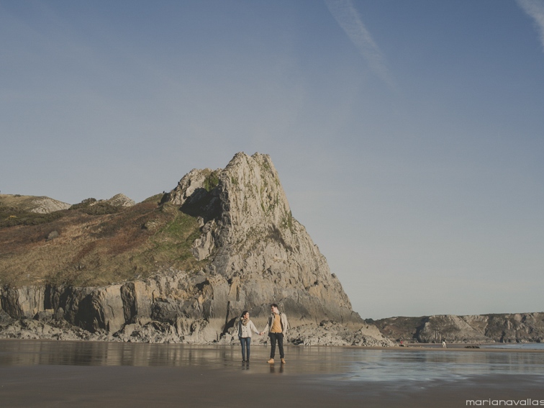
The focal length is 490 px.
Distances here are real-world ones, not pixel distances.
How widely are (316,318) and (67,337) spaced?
82.0 ft

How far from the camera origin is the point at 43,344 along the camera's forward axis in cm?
3181

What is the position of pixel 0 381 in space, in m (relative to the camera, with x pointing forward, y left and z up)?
(9.87, 5.46, -3.56)

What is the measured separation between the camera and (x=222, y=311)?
4707cm

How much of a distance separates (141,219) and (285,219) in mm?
20018

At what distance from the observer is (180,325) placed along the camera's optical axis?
1763 inches

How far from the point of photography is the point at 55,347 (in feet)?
88.6

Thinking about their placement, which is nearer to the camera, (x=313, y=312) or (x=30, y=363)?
(x=30, y=363)

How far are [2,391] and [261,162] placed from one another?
64.8 metres

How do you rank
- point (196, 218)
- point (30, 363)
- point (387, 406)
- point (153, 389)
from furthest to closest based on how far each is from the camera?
point (196, 218) → point (30, 363) → point (153, 389) → point (387, 406)

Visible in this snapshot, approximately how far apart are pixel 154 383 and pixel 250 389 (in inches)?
85.8

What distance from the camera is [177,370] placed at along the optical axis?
43.3 ft

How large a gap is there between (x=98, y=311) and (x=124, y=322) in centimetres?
263

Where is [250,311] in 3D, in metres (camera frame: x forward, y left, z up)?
(47.70, 2.13, -10.44)

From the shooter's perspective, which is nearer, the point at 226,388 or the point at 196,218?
the point at 226,388

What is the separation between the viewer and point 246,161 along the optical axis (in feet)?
225

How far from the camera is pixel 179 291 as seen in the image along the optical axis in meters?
49.5

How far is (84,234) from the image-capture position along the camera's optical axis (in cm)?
6527

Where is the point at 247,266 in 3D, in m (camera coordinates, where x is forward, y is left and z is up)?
(55.35, 2.71, -7.03)

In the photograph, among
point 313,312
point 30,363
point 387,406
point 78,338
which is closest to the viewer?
point 387,406

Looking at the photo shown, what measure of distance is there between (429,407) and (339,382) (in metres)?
3.51

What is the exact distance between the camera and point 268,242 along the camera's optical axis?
60.0 metres

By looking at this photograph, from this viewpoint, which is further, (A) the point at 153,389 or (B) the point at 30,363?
(B) the point at 30,363
